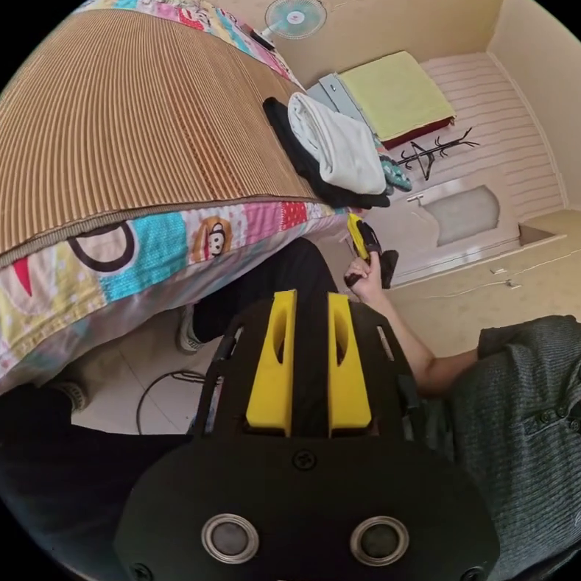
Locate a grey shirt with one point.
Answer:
(540, 445)

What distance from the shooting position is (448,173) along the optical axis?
186.5 centimetres

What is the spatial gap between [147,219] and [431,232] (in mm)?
2968

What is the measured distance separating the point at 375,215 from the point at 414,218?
0.538 metres

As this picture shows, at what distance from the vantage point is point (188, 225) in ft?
0.917

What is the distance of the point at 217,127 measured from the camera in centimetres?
37.0

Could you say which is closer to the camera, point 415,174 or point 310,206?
point 310,206

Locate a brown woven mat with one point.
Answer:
(120, 121)

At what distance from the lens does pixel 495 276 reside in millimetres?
1056

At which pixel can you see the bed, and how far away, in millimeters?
(141, 247), 225 millimeters

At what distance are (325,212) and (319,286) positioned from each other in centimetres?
32.0

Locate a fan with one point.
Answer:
[294, 15]

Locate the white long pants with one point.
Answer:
(337, 143)

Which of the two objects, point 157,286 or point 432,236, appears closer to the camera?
point 157,286

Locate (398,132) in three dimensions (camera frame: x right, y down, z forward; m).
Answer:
(1.145, -1.809, 1.731)

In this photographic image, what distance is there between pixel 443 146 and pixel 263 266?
8.792 feet

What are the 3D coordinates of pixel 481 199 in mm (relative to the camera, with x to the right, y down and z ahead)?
(2390, -1209, 1777)

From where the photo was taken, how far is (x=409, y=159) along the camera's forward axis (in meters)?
1.912

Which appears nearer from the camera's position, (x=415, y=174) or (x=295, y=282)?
(x=295, y=282)

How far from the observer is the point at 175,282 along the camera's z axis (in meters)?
0.311

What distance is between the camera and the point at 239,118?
0.447 m

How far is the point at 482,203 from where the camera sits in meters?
1.783

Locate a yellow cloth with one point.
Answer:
(396, 93)
